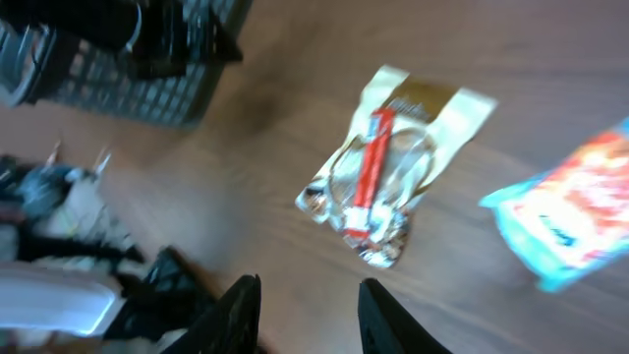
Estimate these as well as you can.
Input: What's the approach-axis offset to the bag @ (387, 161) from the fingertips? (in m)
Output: About 0.283 m
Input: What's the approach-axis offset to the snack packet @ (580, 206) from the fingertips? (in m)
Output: About 0.099 m
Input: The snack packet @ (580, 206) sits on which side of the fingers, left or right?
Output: Right
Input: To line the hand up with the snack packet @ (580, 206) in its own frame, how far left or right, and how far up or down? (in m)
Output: 0.165 m right, then 0.027 m down
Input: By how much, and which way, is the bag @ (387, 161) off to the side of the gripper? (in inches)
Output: 3.5 in right
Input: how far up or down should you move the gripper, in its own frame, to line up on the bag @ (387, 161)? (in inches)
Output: 2.8 in down
